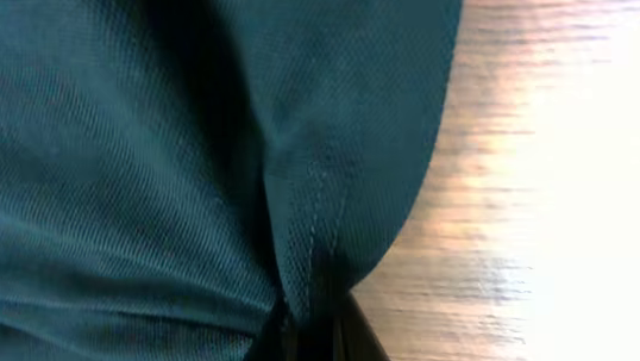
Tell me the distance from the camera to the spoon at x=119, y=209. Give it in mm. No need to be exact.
Can't see any spoon.

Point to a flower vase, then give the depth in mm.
Not visible.

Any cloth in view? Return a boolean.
True

